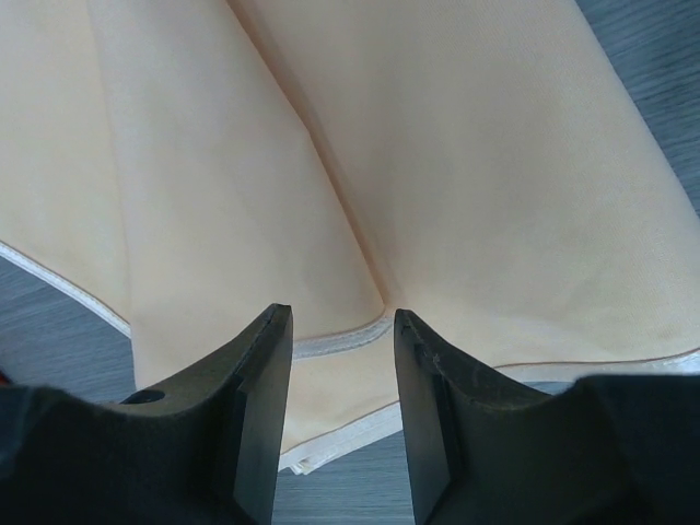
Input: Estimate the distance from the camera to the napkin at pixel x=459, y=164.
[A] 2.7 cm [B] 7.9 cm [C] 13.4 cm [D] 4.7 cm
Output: [C]
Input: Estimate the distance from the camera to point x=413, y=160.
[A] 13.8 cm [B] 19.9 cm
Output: [A]
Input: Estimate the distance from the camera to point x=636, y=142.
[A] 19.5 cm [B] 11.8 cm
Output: [B]
